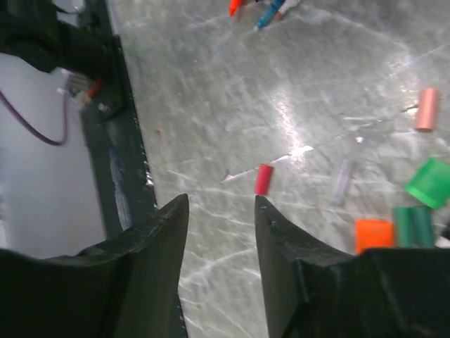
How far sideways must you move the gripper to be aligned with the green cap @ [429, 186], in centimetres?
15.0 centimetres to the right

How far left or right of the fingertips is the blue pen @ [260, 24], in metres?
0.035 metres to the right

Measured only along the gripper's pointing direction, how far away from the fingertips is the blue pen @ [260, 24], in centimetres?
21.3 centimetres

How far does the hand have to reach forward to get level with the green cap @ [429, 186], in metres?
0.037 metres

